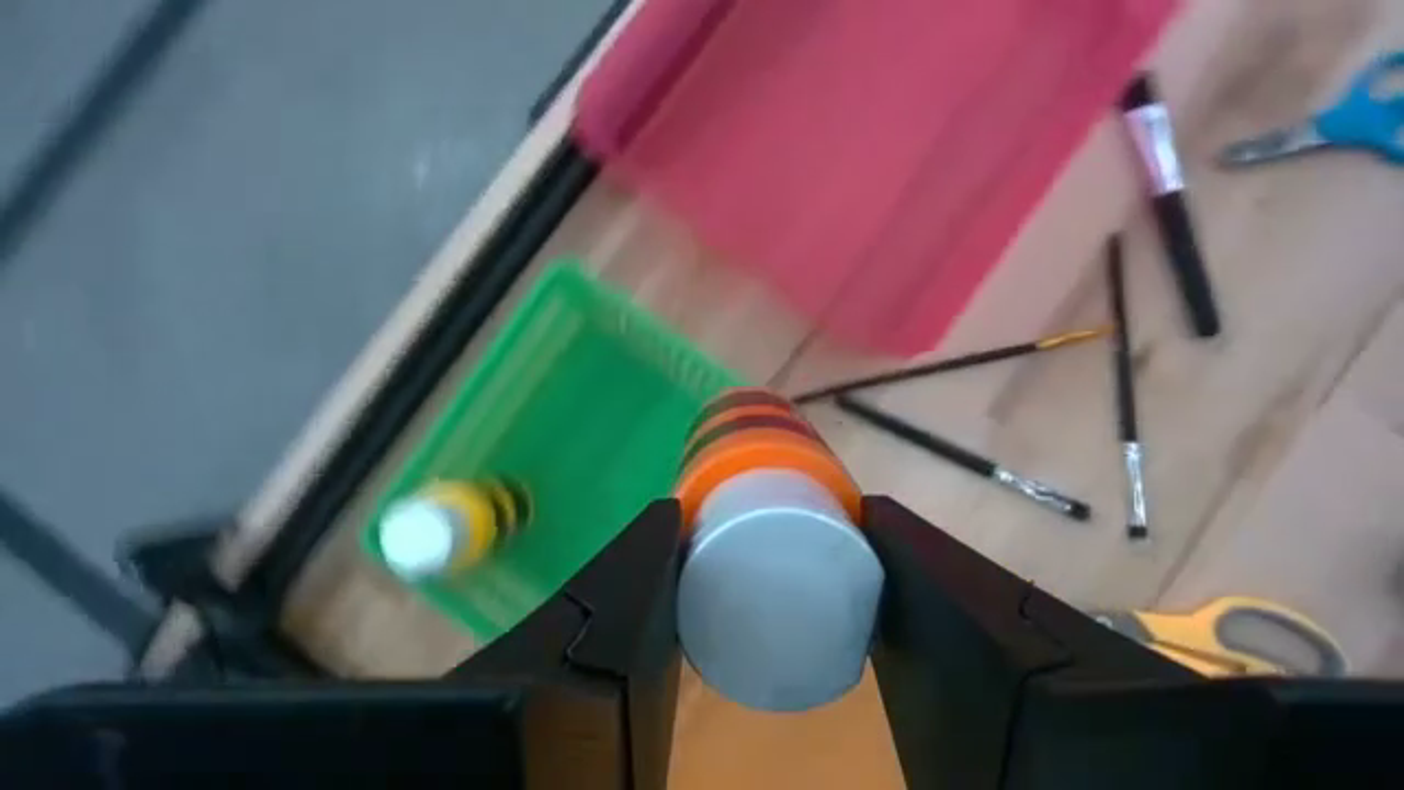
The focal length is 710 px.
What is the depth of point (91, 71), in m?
1.29
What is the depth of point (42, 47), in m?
1.30
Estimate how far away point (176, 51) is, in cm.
128.8
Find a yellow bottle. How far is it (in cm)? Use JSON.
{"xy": [448, 529], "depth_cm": 25.7}
